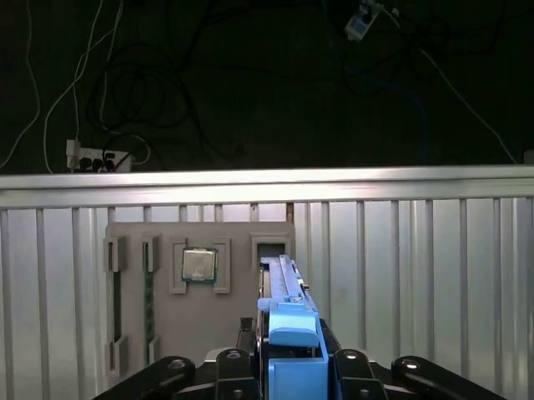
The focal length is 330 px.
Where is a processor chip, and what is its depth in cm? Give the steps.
Position in the image: (198, 268)
Endpoints: (182, 263), (216, 265)
Size in the image = sqrt((216 - 182)**2 + (265 - 263)**2) = 34 px
Actual size ~ 3.5 cm
Depth = focal length * actual size / size in the image = 330 * 3.5 / 34 = 34.0 cm
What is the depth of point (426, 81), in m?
1.202
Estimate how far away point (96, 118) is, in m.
1.188
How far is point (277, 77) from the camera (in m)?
1.186
